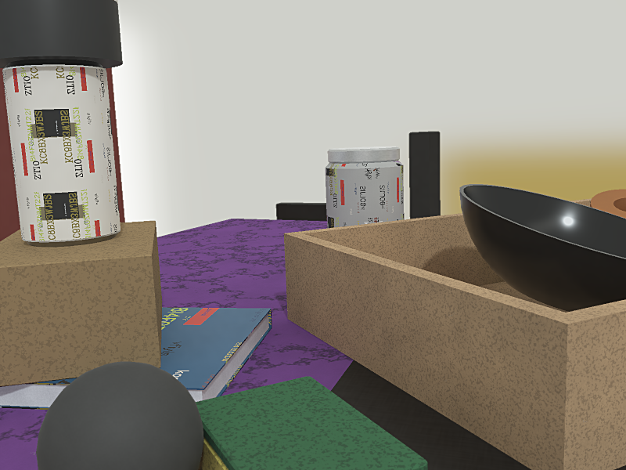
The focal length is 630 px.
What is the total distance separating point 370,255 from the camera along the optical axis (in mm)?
420

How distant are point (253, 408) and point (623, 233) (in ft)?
1.147

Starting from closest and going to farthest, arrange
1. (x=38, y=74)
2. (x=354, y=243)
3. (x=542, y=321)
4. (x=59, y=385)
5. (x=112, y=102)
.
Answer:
1. (x=542, y=321)
2. (x=59, y=385)
3. (x=38, y=74)
4. (x=354, y=243)
5. (x=112, y=102)

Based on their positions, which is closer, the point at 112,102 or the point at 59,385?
the point at 59,385

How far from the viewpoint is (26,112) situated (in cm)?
40.3

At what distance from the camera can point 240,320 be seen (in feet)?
1.592

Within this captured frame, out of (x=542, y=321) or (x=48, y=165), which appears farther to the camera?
(x=48, y=165)

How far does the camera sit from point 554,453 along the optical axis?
27.6 cm

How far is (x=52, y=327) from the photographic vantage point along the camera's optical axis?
1.222 feet

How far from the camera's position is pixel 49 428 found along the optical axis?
24.1 cm

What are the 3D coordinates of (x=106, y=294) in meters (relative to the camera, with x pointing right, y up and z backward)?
(-0.125, -0.036, -0.377)

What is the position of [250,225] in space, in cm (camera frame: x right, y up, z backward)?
(-11.2, 1.7, -111.6)

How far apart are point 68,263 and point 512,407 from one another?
10.16 inches

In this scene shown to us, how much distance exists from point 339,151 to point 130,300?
339mm

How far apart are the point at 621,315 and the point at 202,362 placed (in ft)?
0.804

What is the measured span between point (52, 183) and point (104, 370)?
0.197 metres

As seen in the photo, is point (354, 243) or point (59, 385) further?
point (354, 243)

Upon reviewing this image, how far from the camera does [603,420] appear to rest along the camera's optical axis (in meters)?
0.280

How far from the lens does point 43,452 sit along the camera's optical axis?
240mm

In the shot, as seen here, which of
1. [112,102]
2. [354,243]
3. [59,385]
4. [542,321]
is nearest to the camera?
[542,321]

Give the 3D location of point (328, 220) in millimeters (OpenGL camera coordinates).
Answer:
(17, 16, -692)

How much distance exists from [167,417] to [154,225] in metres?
0.285

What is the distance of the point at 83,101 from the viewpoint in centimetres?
41.1
